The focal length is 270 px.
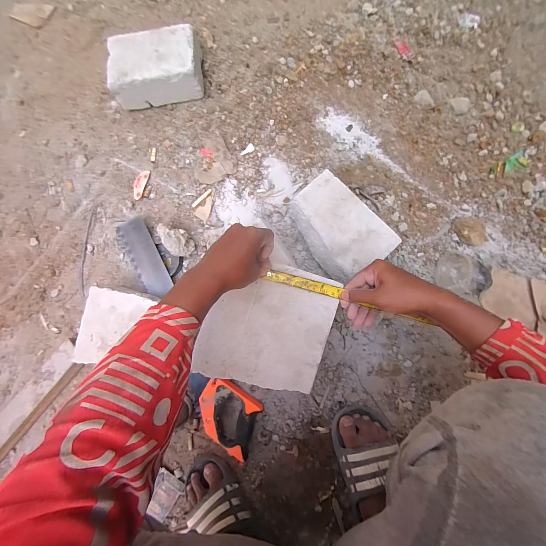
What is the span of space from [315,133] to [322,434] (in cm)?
65.6

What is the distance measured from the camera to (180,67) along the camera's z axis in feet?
1.894

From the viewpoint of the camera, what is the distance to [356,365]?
0.558 m

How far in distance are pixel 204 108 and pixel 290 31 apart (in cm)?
28.1

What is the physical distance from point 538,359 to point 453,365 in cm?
26.7

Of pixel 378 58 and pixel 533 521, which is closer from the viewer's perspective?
pixel 533 521

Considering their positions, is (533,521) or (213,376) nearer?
(533,521)

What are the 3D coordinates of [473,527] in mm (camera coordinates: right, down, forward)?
(127, 161, 170)

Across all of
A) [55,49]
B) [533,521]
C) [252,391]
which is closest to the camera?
[533,521]

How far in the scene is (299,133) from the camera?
62.1 cm

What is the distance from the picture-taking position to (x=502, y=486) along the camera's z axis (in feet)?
0.529

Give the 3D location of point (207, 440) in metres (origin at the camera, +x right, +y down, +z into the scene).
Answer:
(-0.142, 0.362, 0.582)

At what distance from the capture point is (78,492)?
7.30 inches

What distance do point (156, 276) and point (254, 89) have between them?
1.614 ft

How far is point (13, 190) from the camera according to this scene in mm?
697

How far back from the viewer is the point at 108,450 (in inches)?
8.02

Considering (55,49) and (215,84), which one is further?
(55,49)

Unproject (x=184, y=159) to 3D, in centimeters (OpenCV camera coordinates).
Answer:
(-21.1, -26.9, 64.0)

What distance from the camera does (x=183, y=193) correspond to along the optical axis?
634 mm

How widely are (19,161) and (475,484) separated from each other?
103.5cm

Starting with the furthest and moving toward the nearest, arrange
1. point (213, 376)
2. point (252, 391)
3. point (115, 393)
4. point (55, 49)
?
1. point (55, 49)
2. point (252, 391)
3. point (213, 376)
4. point (115, 393)

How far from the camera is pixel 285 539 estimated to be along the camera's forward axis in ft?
1.757

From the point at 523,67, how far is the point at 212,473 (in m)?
1.096
